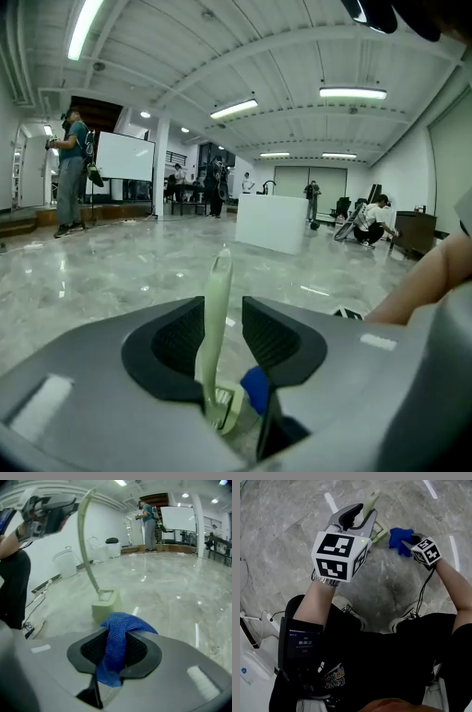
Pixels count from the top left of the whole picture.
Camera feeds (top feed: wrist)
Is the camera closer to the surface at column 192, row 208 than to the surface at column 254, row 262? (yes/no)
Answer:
No.
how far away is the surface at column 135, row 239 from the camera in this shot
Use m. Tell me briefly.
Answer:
Roughly 1.27 meters from the viewpoint.
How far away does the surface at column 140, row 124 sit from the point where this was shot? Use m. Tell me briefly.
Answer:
Close to 5.37 meters.
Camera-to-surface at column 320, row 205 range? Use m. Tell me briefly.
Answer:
Approximately 5.89 meters.
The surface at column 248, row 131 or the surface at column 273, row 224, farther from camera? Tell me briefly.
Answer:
My answer is the surface at column 248, row 131.
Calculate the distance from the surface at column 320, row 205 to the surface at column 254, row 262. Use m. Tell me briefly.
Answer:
About 6.31 meters, straight-line.
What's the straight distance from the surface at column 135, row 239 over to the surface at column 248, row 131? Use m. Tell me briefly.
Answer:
Around 4.45 meters.
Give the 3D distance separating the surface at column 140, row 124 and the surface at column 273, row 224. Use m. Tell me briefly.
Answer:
It comes to 9.22 meters.
